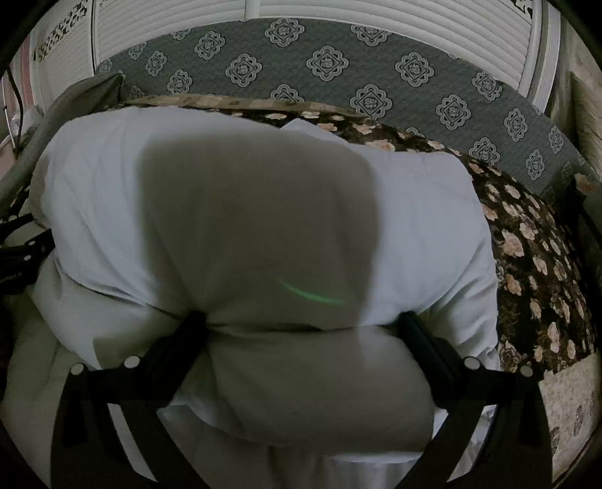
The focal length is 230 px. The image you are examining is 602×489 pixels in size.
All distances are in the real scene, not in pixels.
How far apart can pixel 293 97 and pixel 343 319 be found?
1.548 feet

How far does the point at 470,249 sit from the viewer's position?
97mm

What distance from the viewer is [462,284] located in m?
0.099

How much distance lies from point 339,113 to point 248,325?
0.419 meters

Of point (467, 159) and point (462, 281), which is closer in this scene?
point (462, 281)

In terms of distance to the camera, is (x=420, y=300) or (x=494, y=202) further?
(x=494, y=202)

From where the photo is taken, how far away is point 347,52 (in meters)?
0.337

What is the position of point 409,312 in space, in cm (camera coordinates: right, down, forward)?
(5.1, 3.0, 9.9)

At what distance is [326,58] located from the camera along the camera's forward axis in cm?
35.3

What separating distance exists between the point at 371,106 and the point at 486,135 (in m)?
0.271

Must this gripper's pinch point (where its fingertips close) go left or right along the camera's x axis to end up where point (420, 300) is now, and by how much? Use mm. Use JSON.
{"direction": "right", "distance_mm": 56}

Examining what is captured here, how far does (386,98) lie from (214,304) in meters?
0.478

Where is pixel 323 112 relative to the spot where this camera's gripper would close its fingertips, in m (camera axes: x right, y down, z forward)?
(0.038, -0.293, 0.253)

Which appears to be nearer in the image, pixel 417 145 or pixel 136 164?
pixel 136 164

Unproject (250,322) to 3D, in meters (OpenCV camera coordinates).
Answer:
(-0.021, 0.030, 0.089)

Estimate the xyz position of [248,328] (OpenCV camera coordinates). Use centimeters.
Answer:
(-2.2, 3.3, 8.9)

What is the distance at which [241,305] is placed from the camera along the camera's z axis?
0.286 feet

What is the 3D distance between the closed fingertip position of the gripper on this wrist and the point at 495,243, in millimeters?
268

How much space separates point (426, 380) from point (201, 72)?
25.22 inches

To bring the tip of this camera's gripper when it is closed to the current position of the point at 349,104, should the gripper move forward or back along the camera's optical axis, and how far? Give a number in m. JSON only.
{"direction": "forward", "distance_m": 0.270}

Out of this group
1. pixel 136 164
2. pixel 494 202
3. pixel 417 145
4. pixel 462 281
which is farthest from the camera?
pixel 417 145

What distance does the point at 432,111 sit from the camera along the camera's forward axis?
358mm

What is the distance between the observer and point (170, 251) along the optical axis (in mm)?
85

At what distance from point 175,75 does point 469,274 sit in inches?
26.76

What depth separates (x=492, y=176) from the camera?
0.329 metres

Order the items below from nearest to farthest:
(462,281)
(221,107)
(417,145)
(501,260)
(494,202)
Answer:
(462,281)
(501,260)
(494,202)
(417,145)
(221,107)

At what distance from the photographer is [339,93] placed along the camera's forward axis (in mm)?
389
